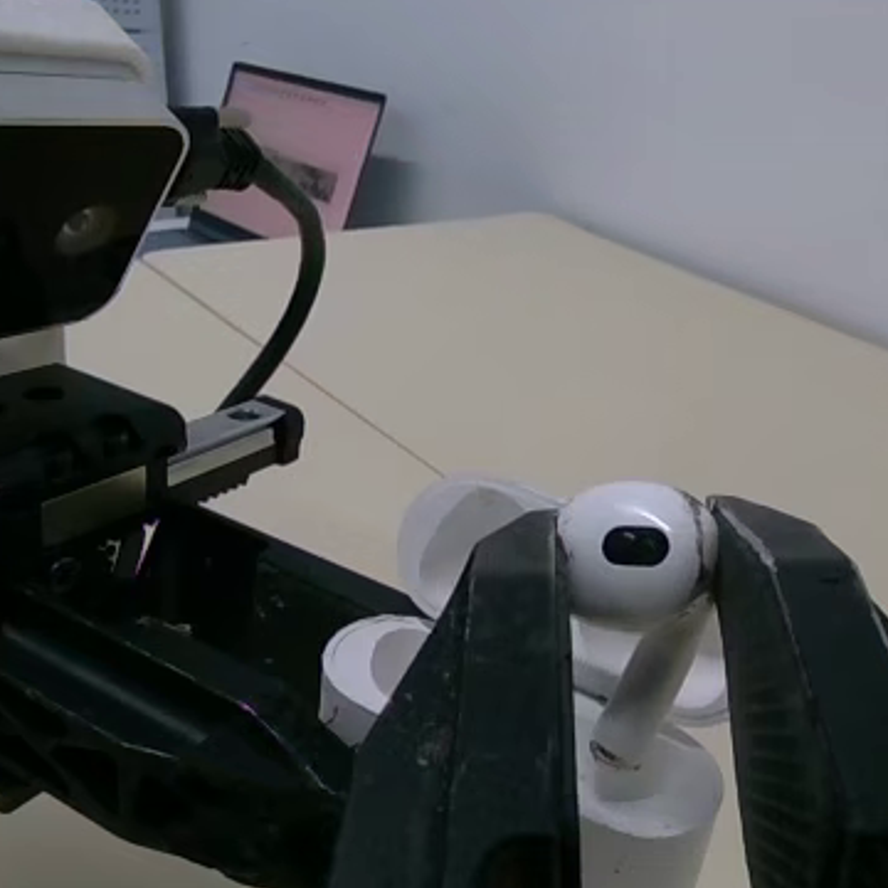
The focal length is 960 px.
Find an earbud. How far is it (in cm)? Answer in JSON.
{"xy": [640, 541], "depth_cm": 9.3}
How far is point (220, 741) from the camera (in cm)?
11.1
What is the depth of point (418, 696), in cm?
6.9
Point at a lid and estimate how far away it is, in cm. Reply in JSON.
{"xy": [464, 509], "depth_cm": 14.7}
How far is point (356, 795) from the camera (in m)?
0.06
